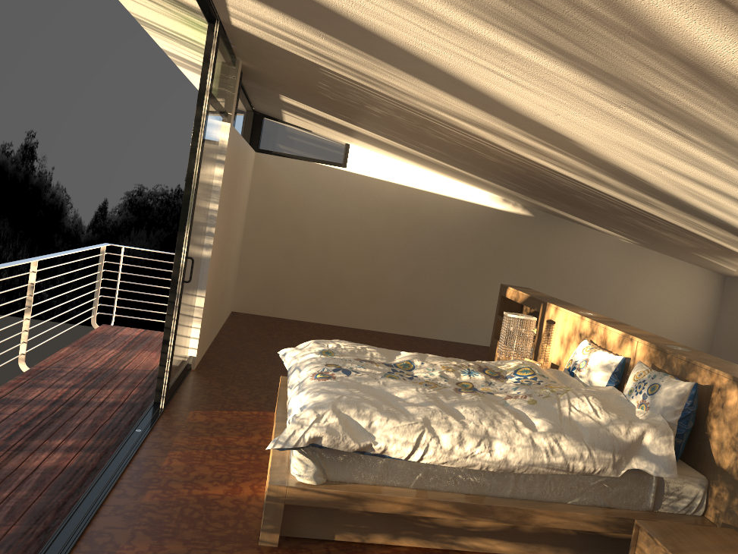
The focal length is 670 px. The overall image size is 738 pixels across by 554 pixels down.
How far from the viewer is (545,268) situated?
28.8 feet

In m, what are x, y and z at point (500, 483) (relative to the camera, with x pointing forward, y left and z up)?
(3.06, -0.60, -0.94)

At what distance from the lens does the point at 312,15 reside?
339 centimetres

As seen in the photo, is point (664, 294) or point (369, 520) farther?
point (664, 294)

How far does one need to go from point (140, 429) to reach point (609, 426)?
2607 mm

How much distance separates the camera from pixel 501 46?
2871 millimetres

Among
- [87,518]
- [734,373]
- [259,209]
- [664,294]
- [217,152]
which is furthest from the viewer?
[664,294]

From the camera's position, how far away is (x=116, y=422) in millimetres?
4047

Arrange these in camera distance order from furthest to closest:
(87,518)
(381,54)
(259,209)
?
(259,209) > (381,54) > (87,518)

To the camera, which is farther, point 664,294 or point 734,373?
point 664,294

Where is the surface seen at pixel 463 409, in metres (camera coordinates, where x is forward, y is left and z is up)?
(3.23, -0.46, -0.64)

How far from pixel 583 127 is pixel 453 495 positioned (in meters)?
2.15

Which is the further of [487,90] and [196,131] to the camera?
[196,131]

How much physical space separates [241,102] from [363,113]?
1556 mm

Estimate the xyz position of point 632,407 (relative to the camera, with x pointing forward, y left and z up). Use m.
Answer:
(3.50, -1.40, -0.69)

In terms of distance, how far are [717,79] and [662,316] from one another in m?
7.27

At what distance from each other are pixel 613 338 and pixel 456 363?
1.10 metres

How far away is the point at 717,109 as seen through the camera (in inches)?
107

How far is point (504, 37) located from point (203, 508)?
97.5 inches

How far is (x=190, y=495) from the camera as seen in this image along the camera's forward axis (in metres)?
3.26

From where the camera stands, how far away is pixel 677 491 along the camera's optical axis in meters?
3.16

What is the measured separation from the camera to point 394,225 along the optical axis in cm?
851

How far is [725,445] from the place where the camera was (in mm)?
3121
